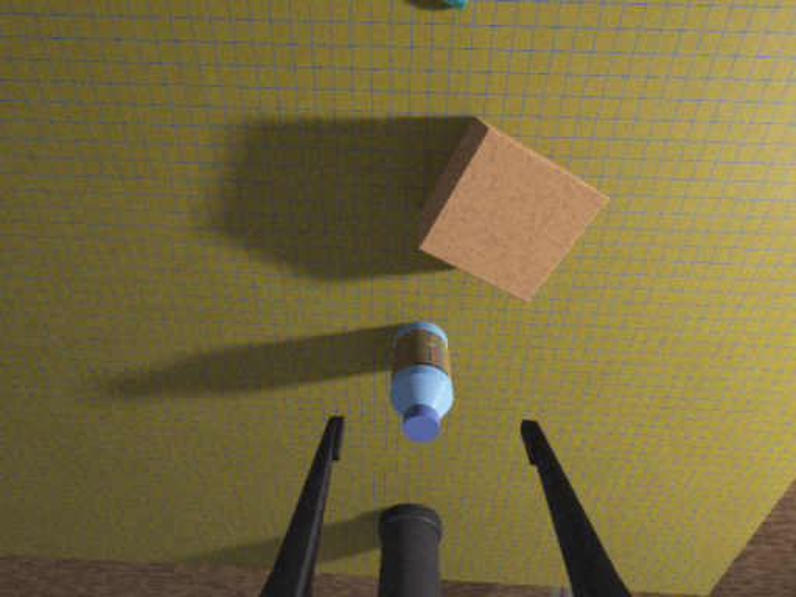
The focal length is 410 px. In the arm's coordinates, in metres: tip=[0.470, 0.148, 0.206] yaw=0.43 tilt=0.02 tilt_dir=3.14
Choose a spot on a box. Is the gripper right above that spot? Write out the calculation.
Box: at (504, 212)
Spot straight below the gripper: (423, 201)
Gap right in the image ≈ 0.055 m
Gap up in the image ≈ 0.014 m (measured in the arm's xy plane; from this camera angle, the point appears below the landing spot)
Image right, in the arm's axes = (cos(yaw), sin(yaw)) = (cos(0.43), sin(0.43)) = (0.909, 0.417)
Image up, in the arm's axes = (-sin(yaw), cos(yaw)) = (-0.417, 0.909)
Move = gap right × image right + gap up × image up = 0.055 × (0.909, 0.417) + 0.014 × (-0.417, 0.909) = (0.044, 0.036) m
Target = tip + move = (0.470, 0.148) + (0.044, 0.036) = (0.514, 0.184) m
Distance to move = √(0.044² + 0.036²) = 0.057 m
Lined up (within 0.02 m)? 0.057 ≥ 0.02, so no
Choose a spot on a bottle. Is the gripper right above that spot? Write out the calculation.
Bottle: at (420, 380)
Spot straight below the gripper: (423, 201)
Gap right in the image ≈ 0.001 m
Gap up in the image ≈ -0.128 m
Image right, in the arm's axes = (cos(yaw), sin(yaw)) = (cos(0.43), sin(0.43)) = (0.909, 0.417)
Image up, in the arm's axes = (-sin(yaw), cos(yaw)) = (-0.417, 0.909)
Move = gap right × image right + gap up × image up = 0.001 × (0.909, 0.417) + (-0.128) × (-0.417, 0.909) = (0.054, -0.116) m
Target = tip + move = (0.470, 0.148) + (0.054, -0.116) = (0.524, 0.032) m
Distance to move = √(0.054² + (-0.116)²) = 0.128 m
Lined up (within 0.02 m)? 0.128 ≥ 0.02, so no
